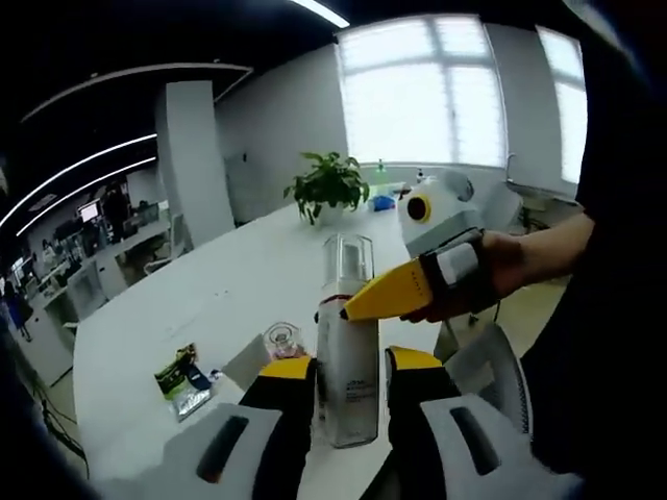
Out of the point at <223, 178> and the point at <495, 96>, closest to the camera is the point at <495, 96>.
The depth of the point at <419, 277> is 0.4 ft.
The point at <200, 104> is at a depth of 6.7 ft.
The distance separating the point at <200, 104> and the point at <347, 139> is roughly 6.8 ft.
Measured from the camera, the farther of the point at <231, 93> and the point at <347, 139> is the point at <231, 93>.
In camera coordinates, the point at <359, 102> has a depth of 6.8 ft.
